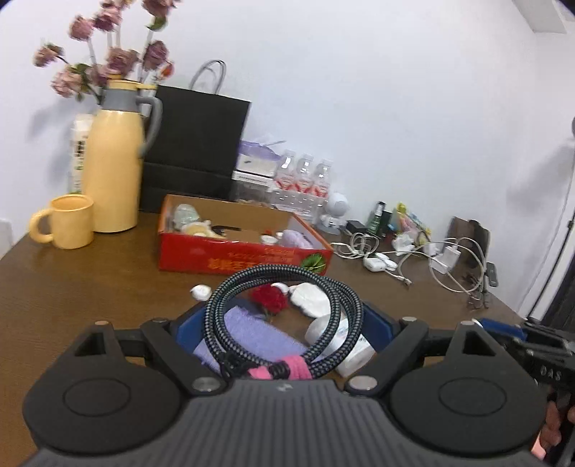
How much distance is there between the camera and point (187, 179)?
0.633 metres

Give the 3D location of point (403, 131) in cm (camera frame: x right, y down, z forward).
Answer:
(43.4, -40.2, 87.0)

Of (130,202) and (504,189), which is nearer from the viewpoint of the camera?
(130,202)

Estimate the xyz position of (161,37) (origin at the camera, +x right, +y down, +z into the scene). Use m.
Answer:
(-0.343, -0.561, 0.525)

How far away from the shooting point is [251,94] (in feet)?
2.242

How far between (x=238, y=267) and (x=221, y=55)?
1.924 feet

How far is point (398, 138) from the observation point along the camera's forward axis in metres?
0.878

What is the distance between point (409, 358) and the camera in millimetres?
72

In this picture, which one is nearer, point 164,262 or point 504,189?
point 164,262

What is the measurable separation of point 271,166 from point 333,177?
0.303m

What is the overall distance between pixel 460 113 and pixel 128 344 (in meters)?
1.317

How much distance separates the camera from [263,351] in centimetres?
29.2

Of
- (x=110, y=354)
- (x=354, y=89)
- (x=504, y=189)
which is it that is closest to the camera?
(x=110, y=354)

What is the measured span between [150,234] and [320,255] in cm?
35.9

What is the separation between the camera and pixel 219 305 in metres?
0.129

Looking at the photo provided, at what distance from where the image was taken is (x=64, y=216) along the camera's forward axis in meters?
0.347

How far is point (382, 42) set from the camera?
69.8cm

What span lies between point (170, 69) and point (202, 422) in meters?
0.588

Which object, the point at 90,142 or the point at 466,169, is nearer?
the point at 90,142

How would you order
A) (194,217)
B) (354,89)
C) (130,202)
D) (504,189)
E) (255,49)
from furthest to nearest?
(504,189) > (354,89) > (255,49) > (194,217) > (130,202)

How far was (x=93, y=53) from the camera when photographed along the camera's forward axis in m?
0.465

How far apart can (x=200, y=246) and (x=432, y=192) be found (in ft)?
3.313

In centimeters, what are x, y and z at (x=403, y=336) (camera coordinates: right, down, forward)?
(4.2, 3.4, 8.4)
